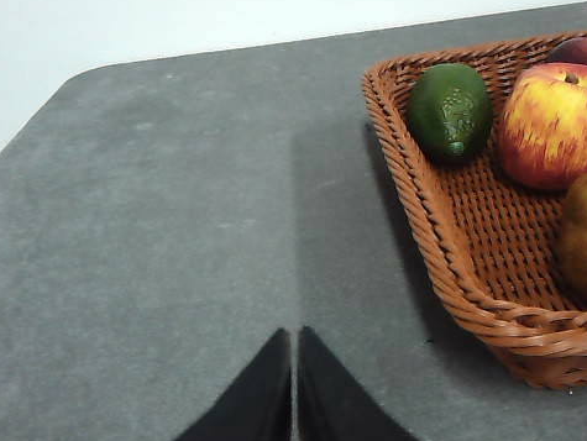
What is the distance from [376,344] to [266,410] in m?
0.193

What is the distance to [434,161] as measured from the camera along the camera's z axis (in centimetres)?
37.3

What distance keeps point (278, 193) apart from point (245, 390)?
0.311 m

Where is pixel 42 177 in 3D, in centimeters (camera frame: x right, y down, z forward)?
(-20.8, -3.6, 46.6)

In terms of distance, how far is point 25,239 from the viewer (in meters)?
0.390

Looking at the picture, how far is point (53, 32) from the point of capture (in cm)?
68.1

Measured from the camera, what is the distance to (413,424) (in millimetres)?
236

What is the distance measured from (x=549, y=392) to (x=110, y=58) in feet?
2.075

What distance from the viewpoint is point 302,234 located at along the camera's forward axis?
0.356m

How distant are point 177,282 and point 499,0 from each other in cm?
56.1

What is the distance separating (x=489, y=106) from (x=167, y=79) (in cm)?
39.8

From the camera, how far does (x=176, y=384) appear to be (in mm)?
268

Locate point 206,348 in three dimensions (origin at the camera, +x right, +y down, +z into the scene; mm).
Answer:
(-44, 65, 285)

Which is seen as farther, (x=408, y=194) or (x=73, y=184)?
(x=73, y=184)

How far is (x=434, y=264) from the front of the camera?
0.225m

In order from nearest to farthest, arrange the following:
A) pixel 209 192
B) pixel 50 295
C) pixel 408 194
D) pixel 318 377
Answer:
pixel 318 377 → pixel 408 194 → pixel 50 295 → pixel 209 192

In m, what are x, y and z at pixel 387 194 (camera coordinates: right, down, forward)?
(0.064, -0.018, 0.381)

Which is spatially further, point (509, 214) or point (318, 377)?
point (509, 214)

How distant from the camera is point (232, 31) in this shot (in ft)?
2.248

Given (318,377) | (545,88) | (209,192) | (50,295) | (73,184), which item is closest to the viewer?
(318,377)

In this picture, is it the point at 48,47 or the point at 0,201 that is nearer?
the point at 0,201

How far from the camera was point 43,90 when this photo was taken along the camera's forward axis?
28.37 inches

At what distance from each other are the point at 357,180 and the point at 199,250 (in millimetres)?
124
